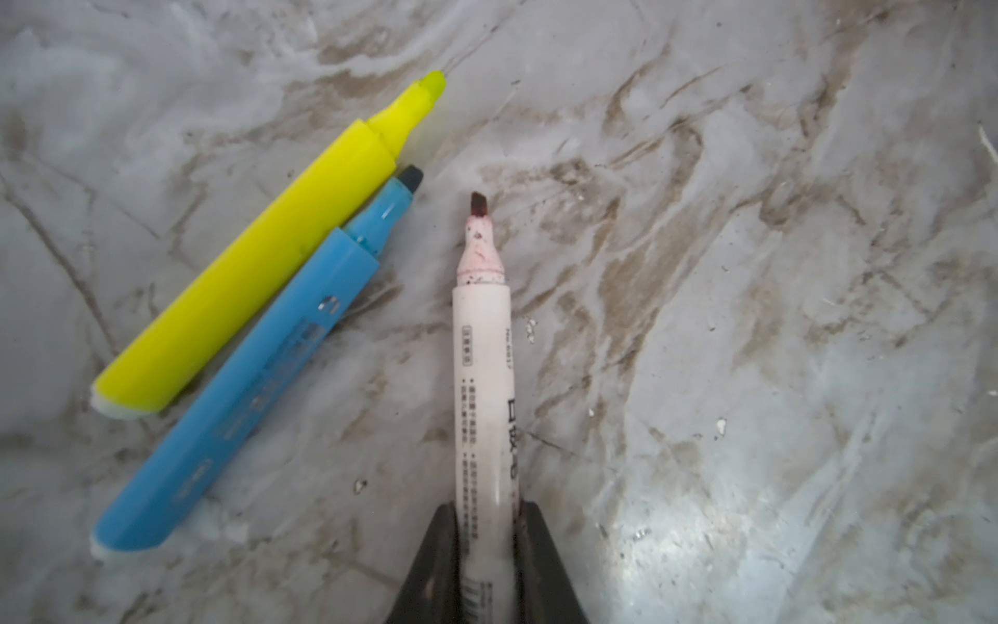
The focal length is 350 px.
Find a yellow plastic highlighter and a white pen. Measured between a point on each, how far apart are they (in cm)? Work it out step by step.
Yellow plastic highlighter: at (147, 375), depth ≈ 9.0 cm
White pen: at (483, 334), depth ≈ 8.8 cm
Offset in the image plane ≈ 8.7 cm
Depth offset = 9.0 - 8.8 = 0.2 cm
Straight-line distance = √(offset in the image plane² + depth offset²) = √(8.7² + 0.2²) = 8.7 cm
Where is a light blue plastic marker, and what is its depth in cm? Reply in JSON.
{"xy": [154, 503], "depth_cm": 8.6}
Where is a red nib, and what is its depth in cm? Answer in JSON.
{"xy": [480, 206], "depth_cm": 9.7}
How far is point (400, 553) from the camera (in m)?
0.097
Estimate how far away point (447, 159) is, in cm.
10.5
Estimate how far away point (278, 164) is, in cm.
10.6
